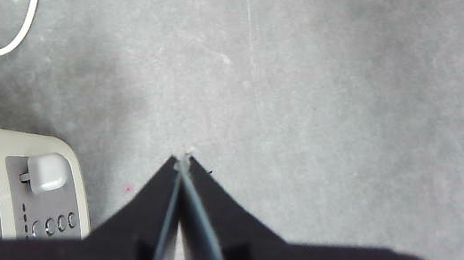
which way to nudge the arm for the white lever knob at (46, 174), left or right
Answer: left
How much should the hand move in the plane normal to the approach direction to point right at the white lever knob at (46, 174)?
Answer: Left: 10.9 centimetres, down: 10.3 centimetres
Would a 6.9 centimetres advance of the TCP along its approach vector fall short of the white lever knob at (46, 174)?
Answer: Yep
